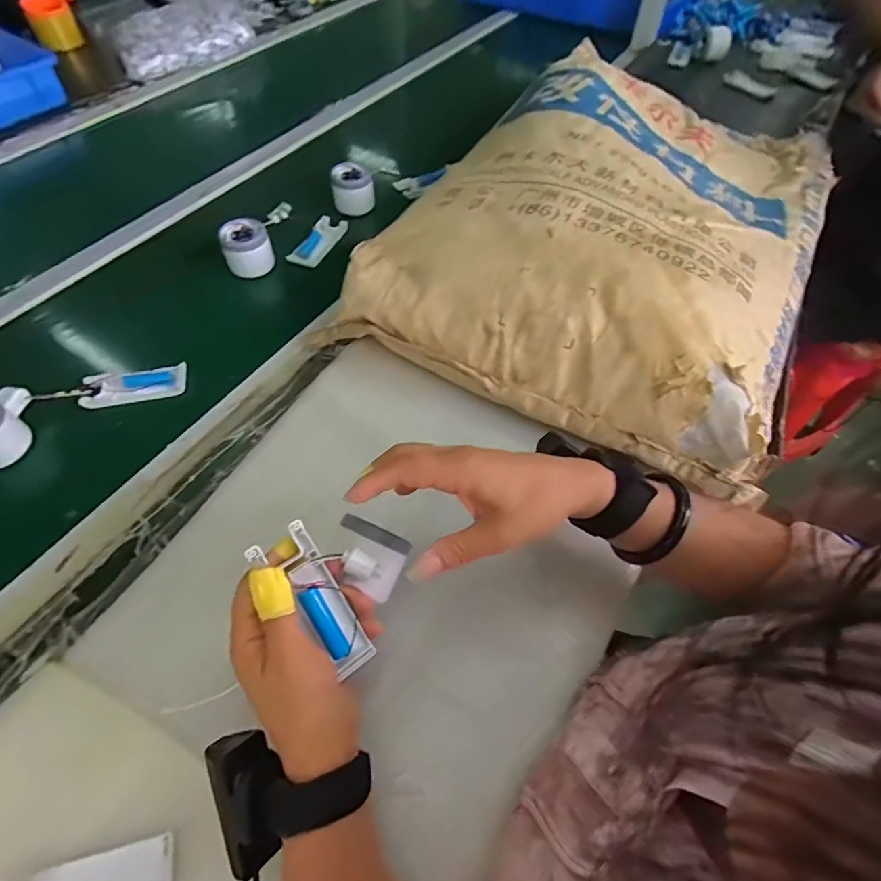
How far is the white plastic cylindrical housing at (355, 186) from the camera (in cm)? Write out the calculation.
Opposite edges: (352, 162), (352, 217)
Real size ≈ 8.1 cm
Size in the image = 217 - 162 = 55 px
Focal length ≈ 500 px
Distance from the camera = focal length × real size / size in the image = 500 × 8.1 / 55 = 73.6 cm
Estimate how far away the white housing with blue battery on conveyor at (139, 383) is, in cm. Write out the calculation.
Opposite edges: (77, 400), (186, 384)
Real size ≈ 12.0 cm
Size in the image = √((186 - 77)² + (400 - 384)²) = 110 px
Distance from the camera = focal length × real size / size in the image = 500 × 12.0 / 110 = 54.5 cm
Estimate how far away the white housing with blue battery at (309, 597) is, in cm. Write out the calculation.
Opposite edges: (252, 545), (353, 673)
Real size ≈ 10.7 cm
Size in the image = √((353 - 252)² + (673 - 545)²) = 163 px
Distance from the camera = focal length × real size / size in the image = 500 × 10.7 / 163 = 32.8 cm
